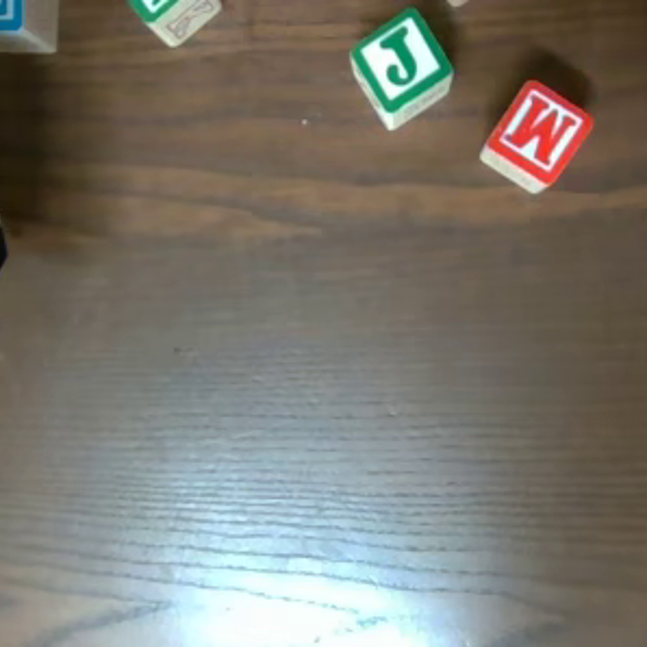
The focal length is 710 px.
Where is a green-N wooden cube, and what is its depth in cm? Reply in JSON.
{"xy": [400, 64], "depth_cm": 27.0}
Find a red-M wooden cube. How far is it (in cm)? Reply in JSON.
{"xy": [541, 133], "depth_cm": 26.8}
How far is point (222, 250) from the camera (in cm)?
32.1
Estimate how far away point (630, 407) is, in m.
0.31
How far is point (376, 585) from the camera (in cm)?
33.6
